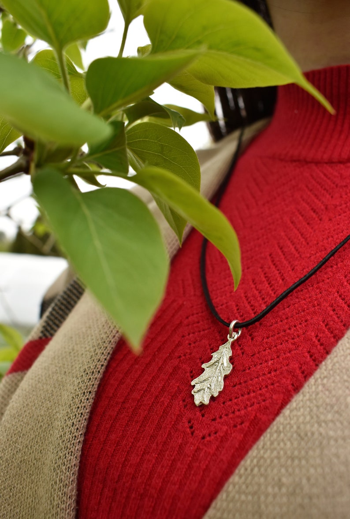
Whats the length of the silver oak leaf pendant at <214, 371>
A) 3.5 cm
B) 1.1 cm
C) 1.9 cm
A

